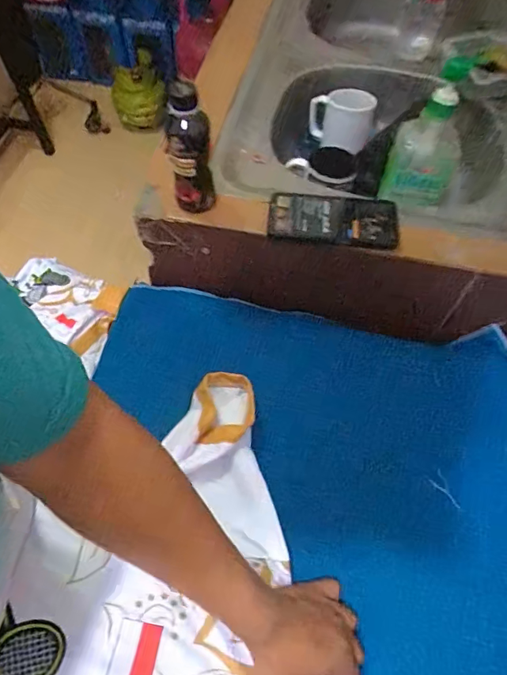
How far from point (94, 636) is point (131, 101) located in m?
2.339

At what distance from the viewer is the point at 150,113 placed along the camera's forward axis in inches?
83.26

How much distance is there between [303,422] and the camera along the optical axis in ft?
2.211

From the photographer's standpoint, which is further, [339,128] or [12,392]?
[339,128]

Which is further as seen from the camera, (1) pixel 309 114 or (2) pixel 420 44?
(2) pixel 420 44

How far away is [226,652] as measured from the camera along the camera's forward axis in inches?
16.84

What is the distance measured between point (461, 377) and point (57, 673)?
605mm

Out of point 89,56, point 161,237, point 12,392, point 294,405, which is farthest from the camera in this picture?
point 89,56

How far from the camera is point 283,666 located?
0.364 metres

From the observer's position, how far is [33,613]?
1.450 feet

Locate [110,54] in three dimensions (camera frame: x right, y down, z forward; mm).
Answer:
(-747, -1473, 2300)

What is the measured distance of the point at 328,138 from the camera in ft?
2.850

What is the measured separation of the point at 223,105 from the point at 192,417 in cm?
69.6

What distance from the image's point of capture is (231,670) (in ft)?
1.384

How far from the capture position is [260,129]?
900 millimetres

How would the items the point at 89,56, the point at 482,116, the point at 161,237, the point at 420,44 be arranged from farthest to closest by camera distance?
the point at 89,56 > the point at 420,44 > the point at 482,116 > the point at 161,237

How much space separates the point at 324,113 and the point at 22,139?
6.257 ft

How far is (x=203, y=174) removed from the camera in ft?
1.712

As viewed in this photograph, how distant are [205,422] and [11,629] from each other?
284 mm

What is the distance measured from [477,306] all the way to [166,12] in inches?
93.71

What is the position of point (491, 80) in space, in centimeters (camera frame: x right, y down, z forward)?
(40.5, -43.7, 74.9)

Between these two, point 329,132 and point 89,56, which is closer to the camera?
point 329,132

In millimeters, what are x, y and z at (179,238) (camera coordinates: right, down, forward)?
(-102, -136, 603)
